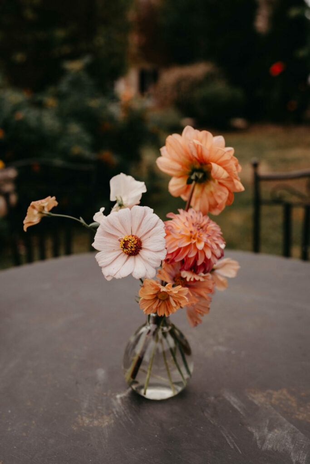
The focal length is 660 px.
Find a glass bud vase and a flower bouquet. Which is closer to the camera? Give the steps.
Glass bud vase: pixel (158, 359), depth ≈ 74.4 cm
Flower bouquet: pixel (167, 254), depth ≈ 66.9 cm
Compare the depths: 66.9 < 74.4
Closer: flower bouquet
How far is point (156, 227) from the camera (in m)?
0.636
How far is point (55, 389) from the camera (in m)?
0.783
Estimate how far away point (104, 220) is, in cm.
64.0
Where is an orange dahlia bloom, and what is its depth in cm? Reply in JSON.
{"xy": [200, 169], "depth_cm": 70.6}
